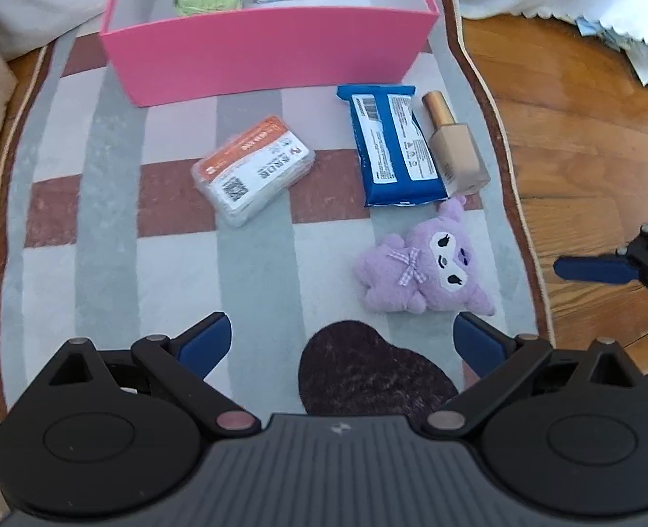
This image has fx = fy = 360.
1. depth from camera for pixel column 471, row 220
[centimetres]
32
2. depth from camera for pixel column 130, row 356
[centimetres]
9
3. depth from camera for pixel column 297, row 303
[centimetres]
28
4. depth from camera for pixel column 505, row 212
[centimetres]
33
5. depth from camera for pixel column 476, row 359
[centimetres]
11
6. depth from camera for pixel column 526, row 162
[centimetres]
35
